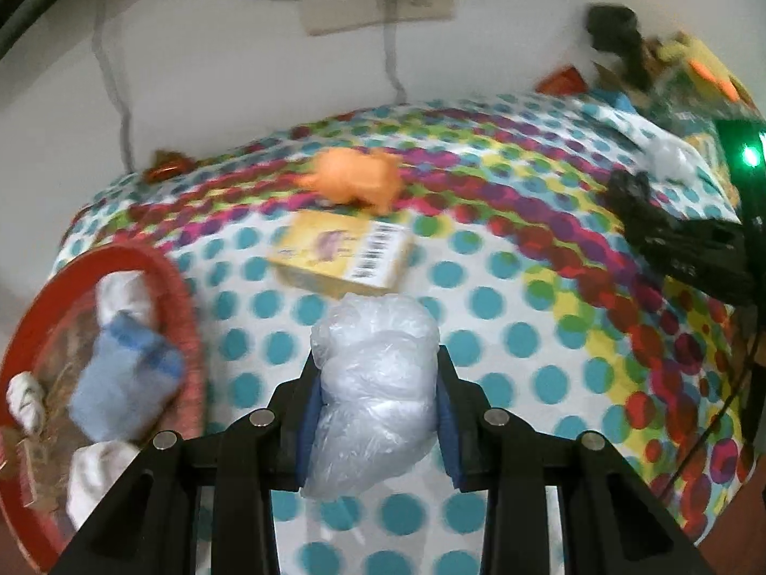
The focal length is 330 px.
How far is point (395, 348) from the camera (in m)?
0.10
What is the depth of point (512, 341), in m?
0.19
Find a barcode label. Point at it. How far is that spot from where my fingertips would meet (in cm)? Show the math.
Where the fingertips would meet: pixel (378, 356), depth ≈ 13.1 cm
Barcode label: pixel (382, 246), depth ≈ 21.0 cm
Ahead = object depth − fingertip depth = 21.0 − 13.1 = 7.9 cm
Right of the fingertips ≈ 0.2 cm
Down from the fingertips ≈ -5.0 cm
Total distance = √(ahead² + right² + down²) = √(7.9² + 0.2² + (-5.0)²) = 9.4 cm
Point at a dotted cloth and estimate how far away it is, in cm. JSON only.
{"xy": [529, 277], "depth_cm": 21.7}
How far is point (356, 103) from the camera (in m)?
0.38
